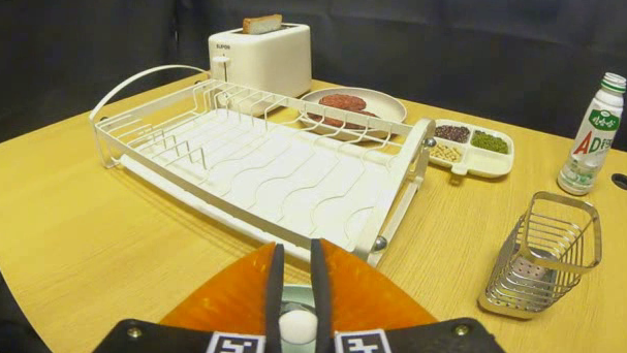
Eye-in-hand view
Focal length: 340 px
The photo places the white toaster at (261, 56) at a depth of 53 cm.
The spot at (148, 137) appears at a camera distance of 51 cm.
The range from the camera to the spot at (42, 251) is 28 cm.
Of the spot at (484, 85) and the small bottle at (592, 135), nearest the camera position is the small bottle at (592, 135).
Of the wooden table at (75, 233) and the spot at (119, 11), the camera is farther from the spot at (119, 11).
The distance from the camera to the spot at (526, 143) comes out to 55 cm.
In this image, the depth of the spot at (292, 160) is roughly 47 cm.
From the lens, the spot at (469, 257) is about 32 cm away.
